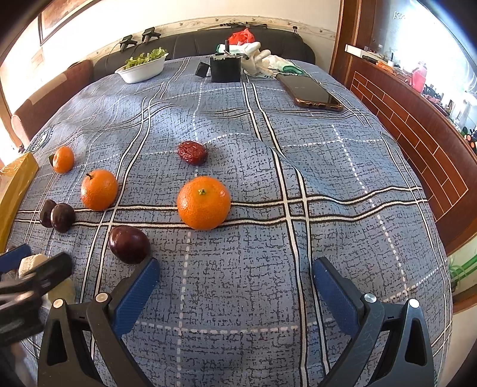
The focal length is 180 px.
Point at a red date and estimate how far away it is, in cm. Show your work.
Pixel: (193, 152)
Edges: (188, 163), (196, 142)
Apparent size = sqrt((196 - 188)^2 + (163 - 142)^2) = 22 px
Physical size: about 2.0 cm
Depth = focal length * physical size / apparent size = 180 * 2.0 / 22 = 16.4 cm
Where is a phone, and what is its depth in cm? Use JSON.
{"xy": [307, 93], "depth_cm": 23.3}
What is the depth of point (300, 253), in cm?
10.8
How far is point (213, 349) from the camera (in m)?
0.08
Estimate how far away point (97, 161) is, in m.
0.17
